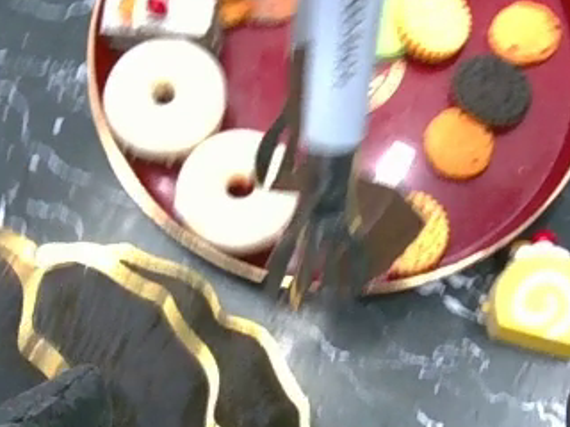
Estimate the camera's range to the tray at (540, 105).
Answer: It's roughly 467 mm from the lens.
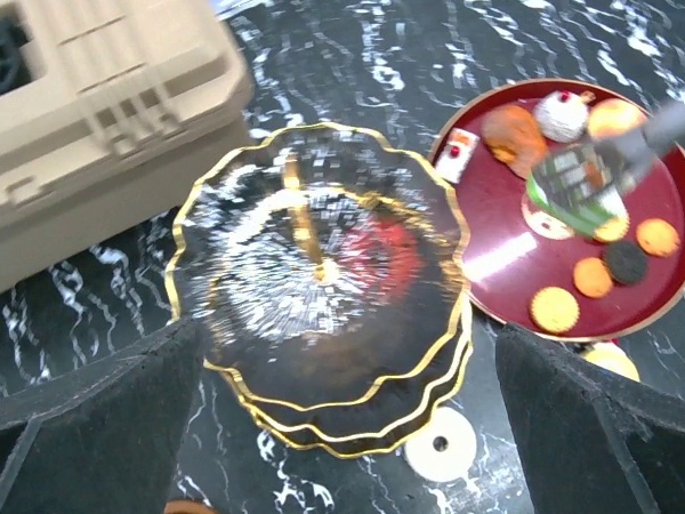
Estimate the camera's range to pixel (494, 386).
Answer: It's roughly 502 mm from the lens.
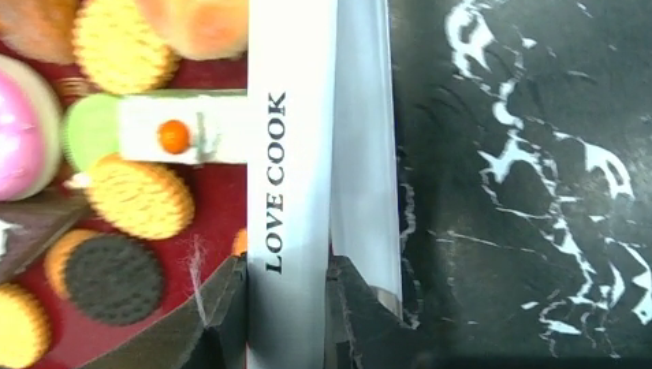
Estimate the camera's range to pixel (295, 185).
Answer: It's roughly 126 mm from the lens.
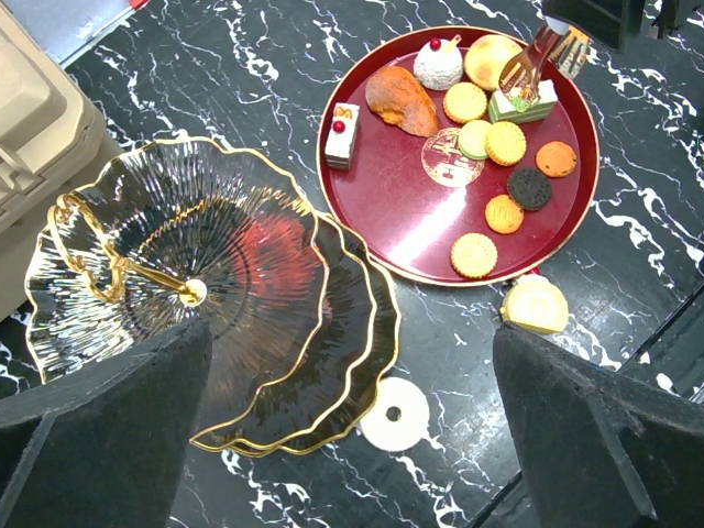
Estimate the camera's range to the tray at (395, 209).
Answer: It's roughly 526 mm from the lens.
